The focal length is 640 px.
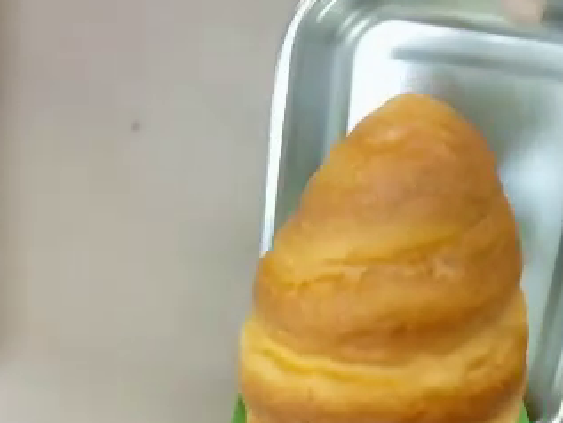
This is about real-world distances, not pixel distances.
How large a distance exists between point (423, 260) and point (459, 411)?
27mm

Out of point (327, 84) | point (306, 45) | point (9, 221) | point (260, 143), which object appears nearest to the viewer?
point (306, 45)

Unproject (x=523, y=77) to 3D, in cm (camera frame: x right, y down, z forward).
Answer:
(8.4, -4.8, 21.2)

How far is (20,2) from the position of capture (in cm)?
23.9

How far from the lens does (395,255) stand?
10.2 centimetres

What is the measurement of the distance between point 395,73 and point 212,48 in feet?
0.219

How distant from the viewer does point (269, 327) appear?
0.115 m

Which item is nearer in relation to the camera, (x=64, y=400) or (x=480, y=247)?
(x=480, y=247)

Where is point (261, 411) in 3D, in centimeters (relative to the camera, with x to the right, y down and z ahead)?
(-0.4, 3.7, 11.5)

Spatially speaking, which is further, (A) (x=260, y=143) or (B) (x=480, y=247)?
(A) (x=260, y=143)

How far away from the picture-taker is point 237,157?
238 mm

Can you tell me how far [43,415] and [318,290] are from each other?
236 millimetres

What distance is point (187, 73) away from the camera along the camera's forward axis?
0.234 m

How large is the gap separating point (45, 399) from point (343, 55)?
0.209 metres

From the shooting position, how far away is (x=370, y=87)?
0.221m

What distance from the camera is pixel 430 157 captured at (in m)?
0.104

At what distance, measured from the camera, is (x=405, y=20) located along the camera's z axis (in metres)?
0.205

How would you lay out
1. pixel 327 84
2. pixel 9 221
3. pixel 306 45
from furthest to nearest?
pixel 9 221 → pixel 327 84 → pixel 306 45

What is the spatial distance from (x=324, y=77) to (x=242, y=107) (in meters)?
0.040

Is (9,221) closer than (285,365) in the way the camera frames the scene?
No

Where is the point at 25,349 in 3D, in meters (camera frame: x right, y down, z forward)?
(-0.121, 0.063, 0.281)

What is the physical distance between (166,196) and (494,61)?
0.435 feet

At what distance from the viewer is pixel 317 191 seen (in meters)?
0.114
